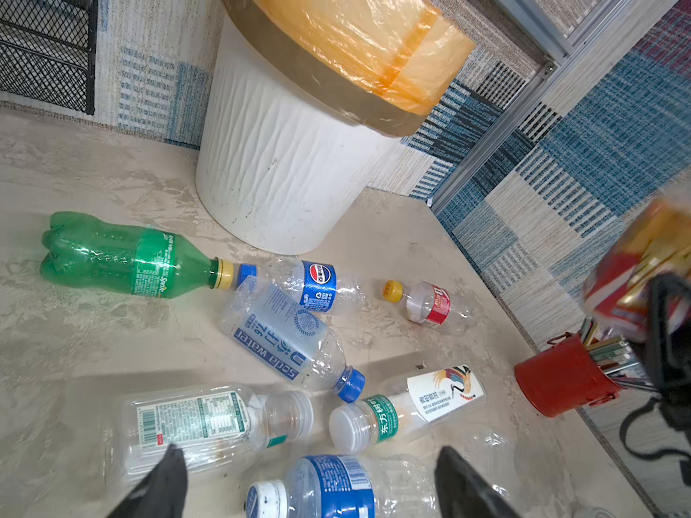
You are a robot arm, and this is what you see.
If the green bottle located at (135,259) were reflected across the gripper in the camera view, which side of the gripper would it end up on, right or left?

right

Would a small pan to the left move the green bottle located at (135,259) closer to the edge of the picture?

no

